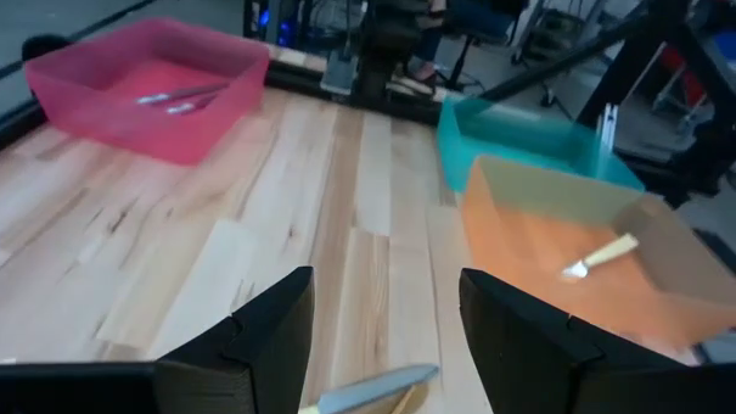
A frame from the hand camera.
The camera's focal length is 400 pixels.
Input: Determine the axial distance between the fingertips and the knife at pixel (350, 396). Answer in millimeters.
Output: 122 mm.
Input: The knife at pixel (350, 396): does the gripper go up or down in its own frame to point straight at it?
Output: Down.
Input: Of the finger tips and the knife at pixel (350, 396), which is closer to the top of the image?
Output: The finger tips.
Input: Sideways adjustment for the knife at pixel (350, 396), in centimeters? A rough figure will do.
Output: 1 cm left.
